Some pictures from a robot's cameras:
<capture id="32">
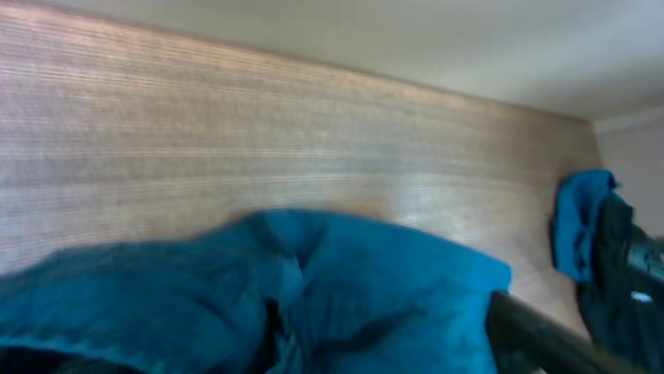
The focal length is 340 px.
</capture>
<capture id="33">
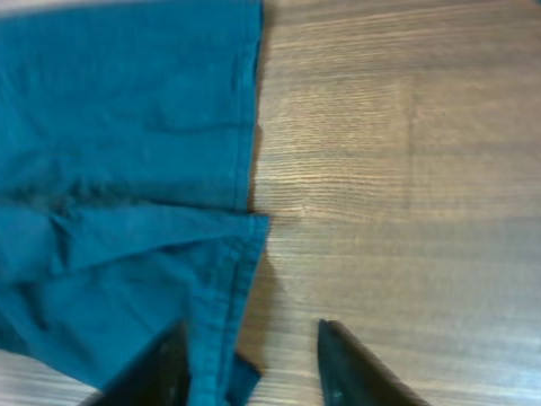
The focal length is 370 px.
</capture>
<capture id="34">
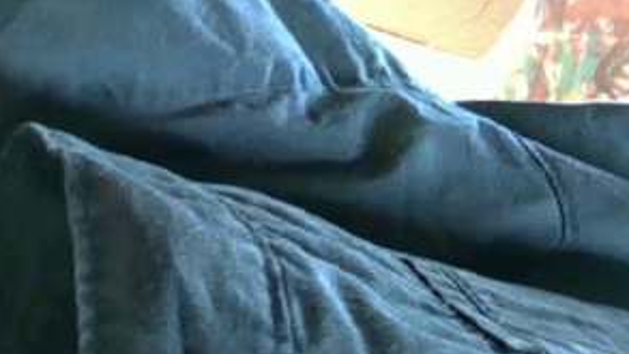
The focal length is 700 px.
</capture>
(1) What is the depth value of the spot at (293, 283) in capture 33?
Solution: About 28.5cm.
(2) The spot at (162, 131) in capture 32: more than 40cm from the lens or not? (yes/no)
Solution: No.
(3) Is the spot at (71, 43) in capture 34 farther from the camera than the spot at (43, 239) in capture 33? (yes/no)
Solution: No.
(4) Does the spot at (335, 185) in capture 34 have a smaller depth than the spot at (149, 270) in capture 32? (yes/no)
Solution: No.
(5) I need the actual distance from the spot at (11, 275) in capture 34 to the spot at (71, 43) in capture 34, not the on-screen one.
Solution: About 6.6cm.
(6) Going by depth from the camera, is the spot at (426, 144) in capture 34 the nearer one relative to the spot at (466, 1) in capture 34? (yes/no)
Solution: Yes.
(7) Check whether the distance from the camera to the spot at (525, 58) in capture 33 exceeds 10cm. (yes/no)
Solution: Yes.
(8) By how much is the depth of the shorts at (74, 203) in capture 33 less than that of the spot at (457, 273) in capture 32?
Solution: 4.4cm.
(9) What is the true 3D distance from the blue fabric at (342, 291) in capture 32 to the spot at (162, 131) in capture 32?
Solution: About 16.2cm.
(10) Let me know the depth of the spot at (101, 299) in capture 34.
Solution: About 13.0cm.
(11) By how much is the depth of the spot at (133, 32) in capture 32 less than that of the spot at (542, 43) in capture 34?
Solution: 241.3cm.
